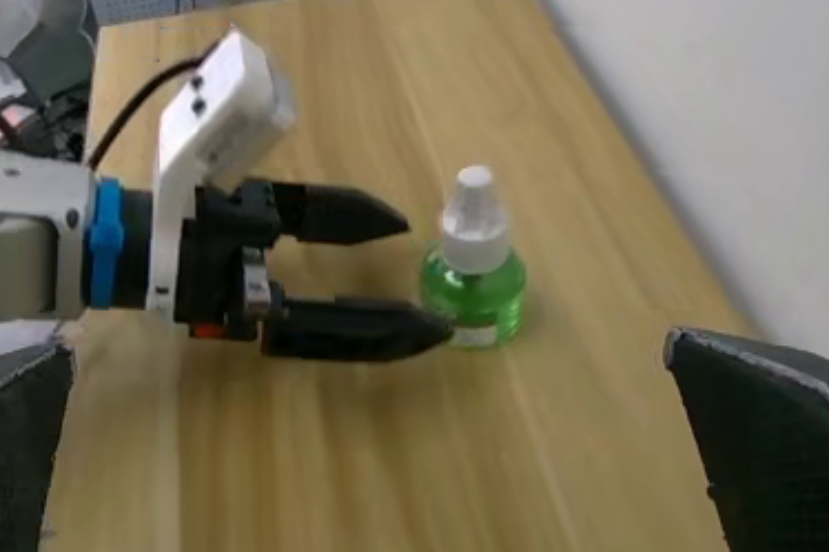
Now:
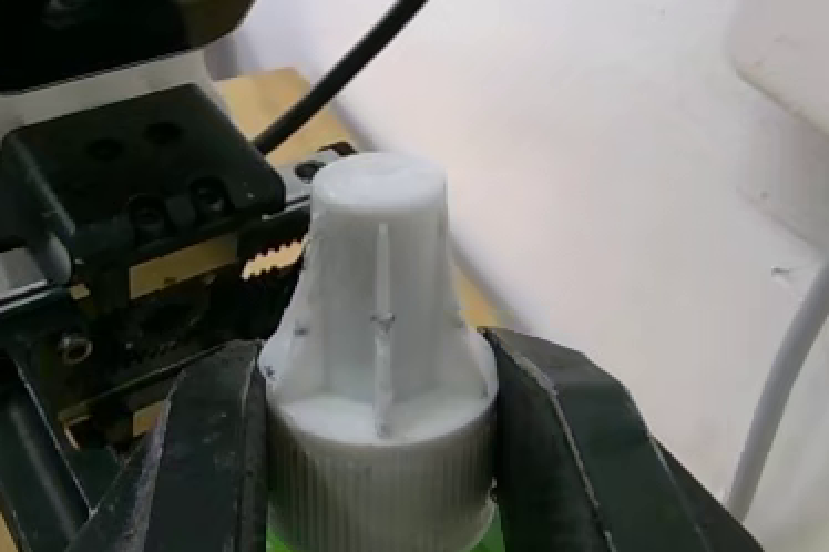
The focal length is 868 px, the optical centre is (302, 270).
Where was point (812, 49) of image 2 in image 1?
out of view
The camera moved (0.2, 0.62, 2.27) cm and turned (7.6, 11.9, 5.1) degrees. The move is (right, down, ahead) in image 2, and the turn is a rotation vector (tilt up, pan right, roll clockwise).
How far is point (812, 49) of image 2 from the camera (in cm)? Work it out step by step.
Same point in image 1: out of view, so can't triangulate
Estimated depth ≈ 19.5 cm
